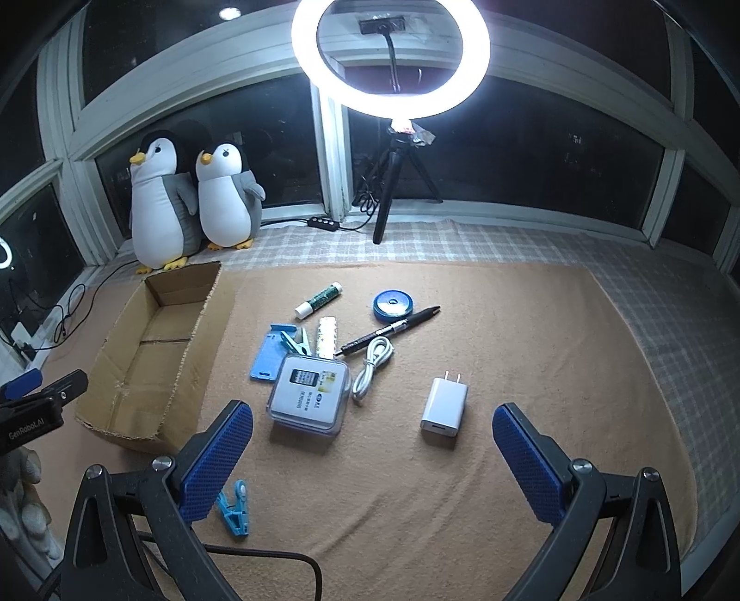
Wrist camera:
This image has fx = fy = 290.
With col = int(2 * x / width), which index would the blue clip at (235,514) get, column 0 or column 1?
column 0
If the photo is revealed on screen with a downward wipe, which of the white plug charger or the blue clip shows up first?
the white plug charger
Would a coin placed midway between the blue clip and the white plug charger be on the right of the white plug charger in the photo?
no
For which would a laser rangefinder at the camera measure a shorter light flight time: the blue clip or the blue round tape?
the blue clip
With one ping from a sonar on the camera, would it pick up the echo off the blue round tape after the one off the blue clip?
yes
